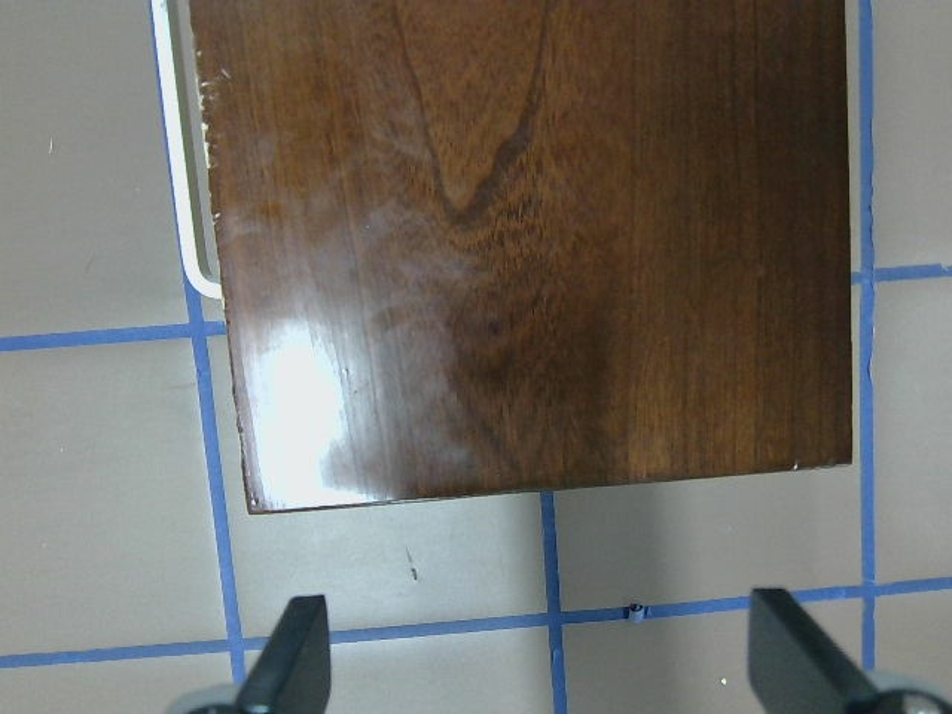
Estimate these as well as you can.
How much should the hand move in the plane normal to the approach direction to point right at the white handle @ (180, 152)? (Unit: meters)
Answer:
Left: 0.154 meters; up: 0.135 meters.
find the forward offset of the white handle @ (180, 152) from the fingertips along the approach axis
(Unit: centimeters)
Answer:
Approx. 17.8 centimeters.
